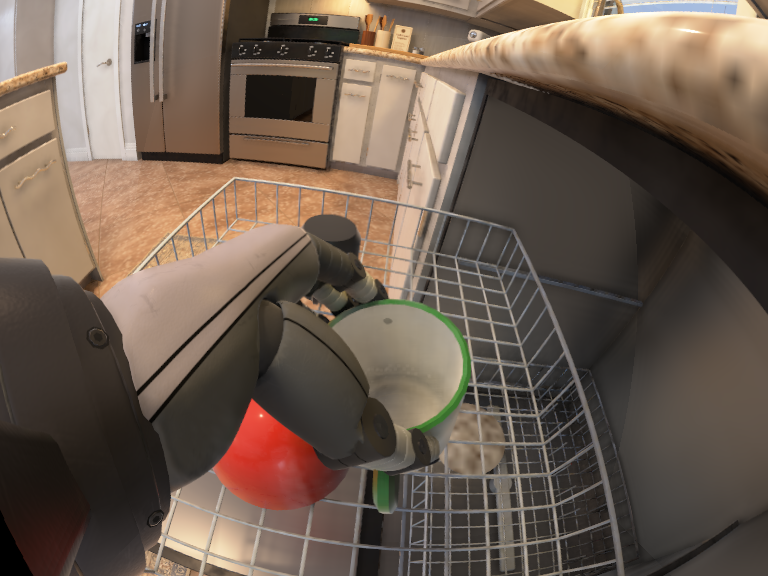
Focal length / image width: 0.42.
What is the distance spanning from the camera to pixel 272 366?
0.234 feet

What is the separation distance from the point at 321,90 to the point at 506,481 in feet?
7.124

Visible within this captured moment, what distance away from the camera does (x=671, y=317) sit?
0.512 meters

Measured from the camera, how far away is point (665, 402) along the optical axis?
47.6cm

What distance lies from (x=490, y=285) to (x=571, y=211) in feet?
0.708

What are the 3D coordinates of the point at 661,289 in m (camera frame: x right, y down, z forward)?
(0.643, 0.003, 0.555)

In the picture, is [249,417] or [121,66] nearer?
[249,417]

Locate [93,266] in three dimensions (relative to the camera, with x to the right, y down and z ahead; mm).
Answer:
(-1212, -90, 962)

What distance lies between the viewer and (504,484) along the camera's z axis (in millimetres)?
621

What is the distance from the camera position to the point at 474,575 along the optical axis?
1.544 ft

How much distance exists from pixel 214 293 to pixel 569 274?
667mm

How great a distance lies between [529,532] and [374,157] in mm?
2186

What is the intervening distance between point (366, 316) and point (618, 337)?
0.806 meters

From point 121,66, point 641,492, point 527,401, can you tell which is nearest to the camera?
point 641,492

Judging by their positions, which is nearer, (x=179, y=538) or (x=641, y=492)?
(x=179, y=538)

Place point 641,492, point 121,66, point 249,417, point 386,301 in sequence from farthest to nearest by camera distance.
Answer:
point 121,66 > point 641,492 > point 249,417 > point 386,301

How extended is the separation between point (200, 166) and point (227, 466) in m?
2.442

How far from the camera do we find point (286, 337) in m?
0.074

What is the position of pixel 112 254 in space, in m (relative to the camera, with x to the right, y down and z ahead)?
(-1.311, -0.162, 1.169)

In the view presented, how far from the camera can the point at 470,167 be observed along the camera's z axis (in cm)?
47.2

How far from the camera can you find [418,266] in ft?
2.264

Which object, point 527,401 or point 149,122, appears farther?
point 149,122

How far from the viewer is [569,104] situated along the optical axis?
0.182 m
